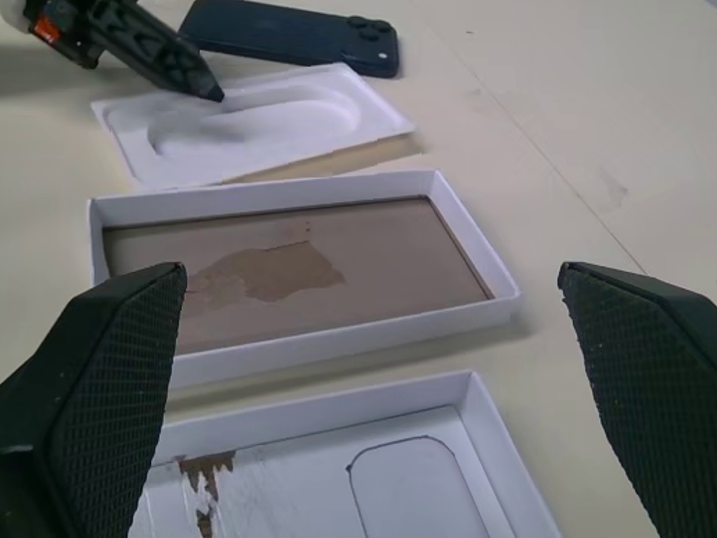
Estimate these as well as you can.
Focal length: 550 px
Going straight from the surface at (x=635, y=259) to the surface at (x=143, y=182) covers 10.6 inches.
The vector from the surface at (x=329, y=429) to the surface at (x=94, y=497) has a length of 6.0 inches.
The surface at (x=635, y=259) appears at a camera distance of 11.9 inches.
From where the picture was taken, the surface at (x=94, y=497) is about 2.5 inches away.
Weighing the surface at (x=301, y=76) against the surface at (x=425, y=257) for camera distance, the nearer is the surface at (x=425, y=257).
The surface at (x=143, y=182) lies at roughly 11.0 inches from the camera.
The range from the camera to the surface at (x=329, y=429) is 8.3 inches.
The distance from the camera to the surface at (x=370, y=339) comes out to 9.2 inches.
